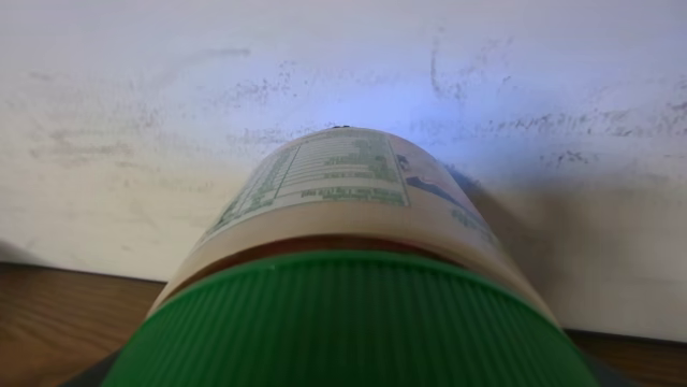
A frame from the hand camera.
measured distance the surface at column 114, row 342 to the surface at column 97, row 266: 8 centimetres.
the surface at column 97, row 266 camera range: 32 centimetres.
the surface at column 338, row 359 → the surface at column 550, row 307 length: 19 centimetres.
the surface at column 543, row 92 observed depth: 11 centimetres.
depth excess of the surface at column 35, row 314 over the surface at column 114, row 342: 4 centimetres.
sensor-to-surface at column 550, row 307 distance: 19 centimetres.
distance from the surface at column 543, row 92 to the surface at column 239, row 254: 10 centimetres.
estimated depth of the surface at column 239, row 254: 7 centimetres.
